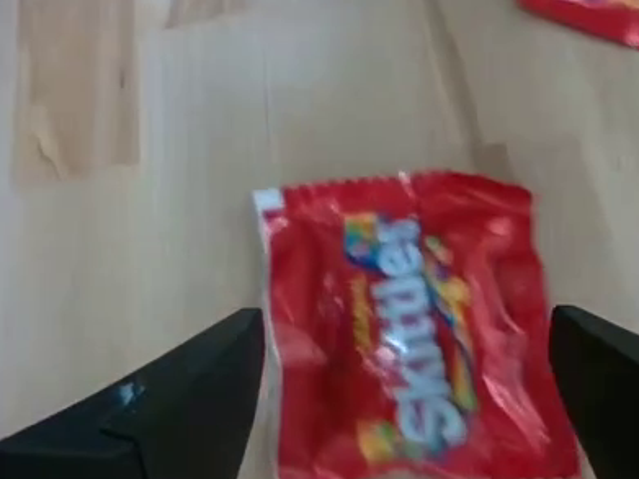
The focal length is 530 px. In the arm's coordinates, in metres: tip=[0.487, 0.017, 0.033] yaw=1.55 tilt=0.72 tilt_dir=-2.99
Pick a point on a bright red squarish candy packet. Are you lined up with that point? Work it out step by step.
Bright red squarish candy packet: pixel (406, 339)
Going straight down, the gripper lands at: (429, 357)
Gap right in the image ≈ -0.005 m
Gap up in the image ≈ 0.005 m
Image right, in the arm's axes = (cos(yaw), sin(yaw)) = (cos(1.55), sin(1.55)) = (0.021, 1.000)
Image up, in the arm's axes = (-sin(yaw), cos(yaw)) = (-1.000, 0.021)
Move = gap right * image right + gap up * image up = -0.005 * (0.021, 1.000) + 0.005 * (-1.000, 0.021) = (-0.005, -0.005) m
New position = tip + move = (0.487, 0.017) + (-0.005, -0.005) = (0.482, 0.012) m
Distance to move = sqrt((-0.005)^2 + (-0.005)^2) = 0.007 m
Lined up (within 0.02 m)? 0.007 < 0.02, so yes
